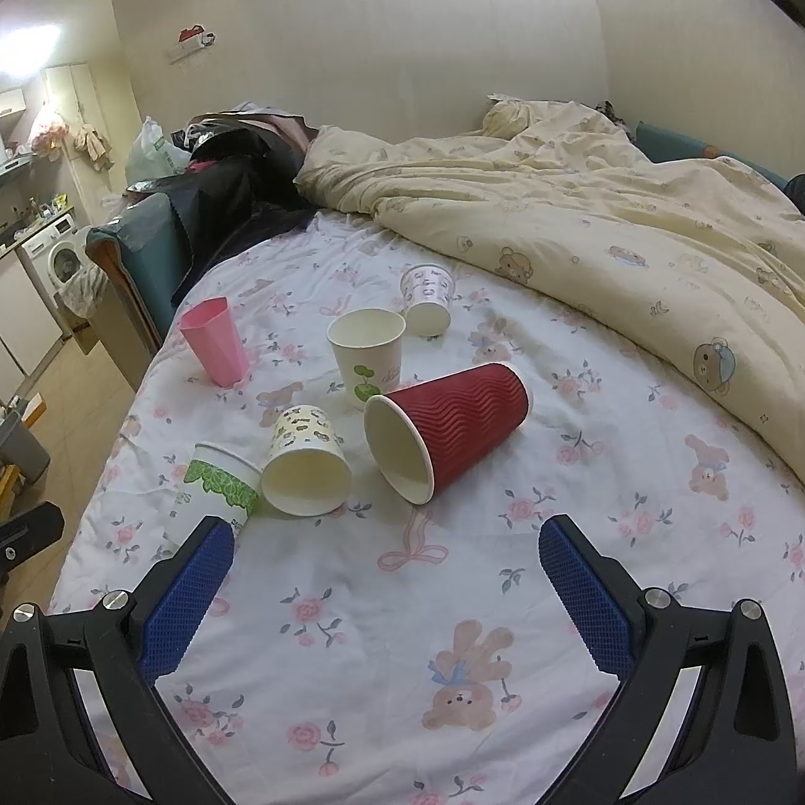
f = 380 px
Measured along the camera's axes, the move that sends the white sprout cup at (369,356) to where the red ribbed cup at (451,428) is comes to 5.9cm to the right, 5.8cm down and 5.9cm back.
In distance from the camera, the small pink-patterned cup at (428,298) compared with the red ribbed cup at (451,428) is farther.
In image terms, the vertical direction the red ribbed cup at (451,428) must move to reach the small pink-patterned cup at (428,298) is up.
